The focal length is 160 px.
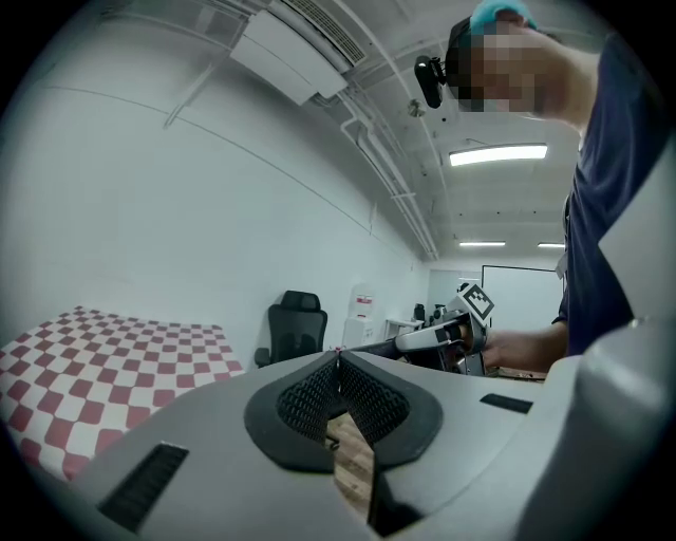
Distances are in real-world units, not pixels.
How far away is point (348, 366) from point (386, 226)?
2.483m

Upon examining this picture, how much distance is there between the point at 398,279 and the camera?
2.955 meters

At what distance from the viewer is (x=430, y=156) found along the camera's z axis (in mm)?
1813

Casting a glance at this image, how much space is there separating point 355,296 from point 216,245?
1.608 meters

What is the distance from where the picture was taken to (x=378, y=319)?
262.0 centimetres

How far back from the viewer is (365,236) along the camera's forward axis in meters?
2.039

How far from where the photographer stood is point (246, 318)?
45.93 inches

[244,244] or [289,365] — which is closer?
[289,365]

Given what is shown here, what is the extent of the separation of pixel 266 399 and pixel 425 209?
10.447 ft

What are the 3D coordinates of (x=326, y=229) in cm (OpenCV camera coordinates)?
(-11.2, -42.1, 158.9)

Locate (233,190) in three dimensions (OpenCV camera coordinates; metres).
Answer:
(-0.742, -0.575, 0.950)

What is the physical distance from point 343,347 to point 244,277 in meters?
1.522

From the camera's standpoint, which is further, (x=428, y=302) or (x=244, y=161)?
(x=428, y=302)

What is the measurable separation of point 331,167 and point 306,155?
0.978ft

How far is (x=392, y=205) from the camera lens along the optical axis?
2.373 meters

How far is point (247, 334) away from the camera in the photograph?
3.878 ft

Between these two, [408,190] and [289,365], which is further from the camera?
[408,190]

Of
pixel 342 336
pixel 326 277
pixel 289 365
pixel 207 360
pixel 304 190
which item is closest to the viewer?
pixel 289 365

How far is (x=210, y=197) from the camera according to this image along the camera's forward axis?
85.2cm

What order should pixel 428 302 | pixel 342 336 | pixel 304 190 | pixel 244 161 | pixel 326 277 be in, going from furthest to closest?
pixel 428 302, pixel 342 336, pixel 326 277, pixel 304 190, pixel 244 161

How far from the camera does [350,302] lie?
2.043 m

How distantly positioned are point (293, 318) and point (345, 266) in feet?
2.822

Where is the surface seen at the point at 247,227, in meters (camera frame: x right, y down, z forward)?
(-0.674, -0.325, 1.078)
